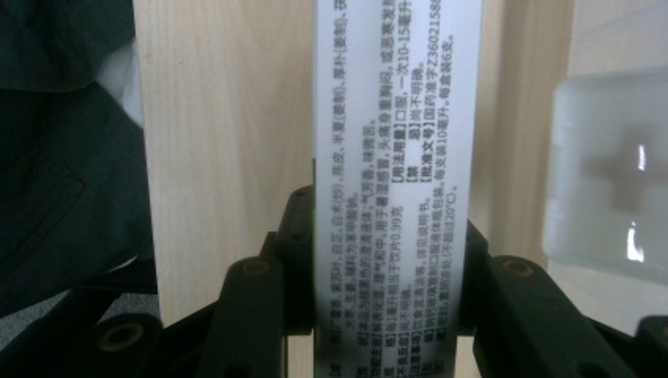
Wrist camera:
What depth does the camera see the point at (x=197, y=137) at (centimeters)?
17.7
Depth estimate for the point at (x=471, y=49), please. (Unit: centimeters)
6.3
I want to know how far the point at (x=434, y=334) is from the camera. (Unit: centimeters)
7.1
How far is the point at (x=300, y=266) from me, looking through this camera (centimeters)?
7.6
How big is the depth gap between the point at (x=55, y=133) and the point at (x=456, y=262) (centimeters)?
16.0
Judging from the image, how far is the carton near (x=394, y=118) from the point at (x=471, y=49) (centimeters)?
1.9
camera to the carton near (x=394, y=118) distance pls
(Unit: centimeters)
6.4
